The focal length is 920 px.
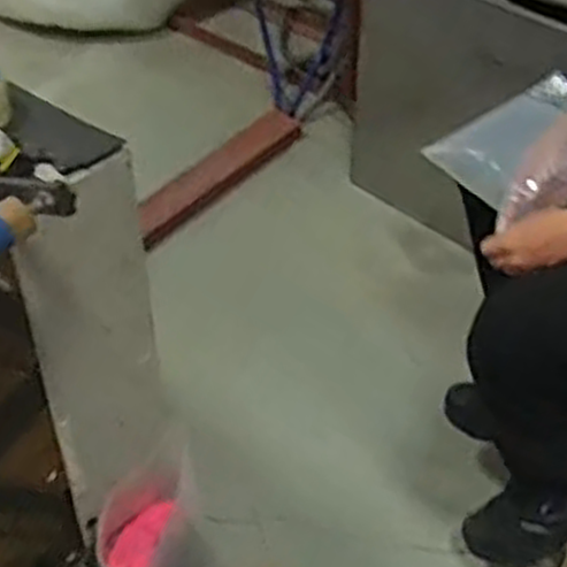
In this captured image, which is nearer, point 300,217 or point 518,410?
point 518,410

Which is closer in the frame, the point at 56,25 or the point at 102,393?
the point at 102,393

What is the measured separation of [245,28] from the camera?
2.645 m

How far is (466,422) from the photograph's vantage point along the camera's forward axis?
1.454 metres

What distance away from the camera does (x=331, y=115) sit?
8.040ft

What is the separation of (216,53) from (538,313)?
169.1 cm

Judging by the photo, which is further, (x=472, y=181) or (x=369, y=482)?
(x=369, y=482)

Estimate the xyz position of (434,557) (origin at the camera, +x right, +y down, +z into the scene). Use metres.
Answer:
(0.243, 0.442, 1.479)

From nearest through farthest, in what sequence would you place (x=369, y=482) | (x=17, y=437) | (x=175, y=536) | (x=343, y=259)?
(x=17, y=437)
(x=175, y=536)
(x=369, y=482)
(x=343, y=259)

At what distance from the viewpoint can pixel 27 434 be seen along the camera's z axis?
3.573 ft

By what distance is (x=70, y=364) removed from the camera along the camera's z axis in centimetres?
110.3

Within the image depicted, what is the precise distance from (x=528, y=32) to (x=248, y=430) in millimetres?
899

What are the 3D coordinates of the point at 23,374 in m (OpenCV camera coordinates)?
(-0.284, 0.099, 1.014)

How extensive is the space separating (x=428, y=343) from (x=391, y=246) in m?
0.300

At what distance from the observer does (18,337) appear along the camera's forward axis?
0.986m

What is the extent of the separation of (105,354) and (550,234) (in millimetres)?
553

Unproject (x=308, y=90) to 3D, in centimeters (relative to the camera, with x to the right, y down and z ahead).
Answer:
(7.1, -53.8, 255.6)

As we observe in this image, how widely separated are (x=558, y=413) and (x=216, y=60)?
1684mm

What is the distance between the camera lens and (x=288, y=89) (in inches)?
102.23

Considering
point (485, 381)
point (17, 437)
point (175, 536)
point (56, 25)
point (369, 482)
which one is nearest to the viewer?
point (17, 437)

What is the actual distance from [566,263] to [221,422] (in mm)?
830

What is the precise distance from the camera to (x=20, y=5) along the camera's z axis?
2.734m

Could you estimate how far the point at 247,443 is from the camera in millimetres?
1692
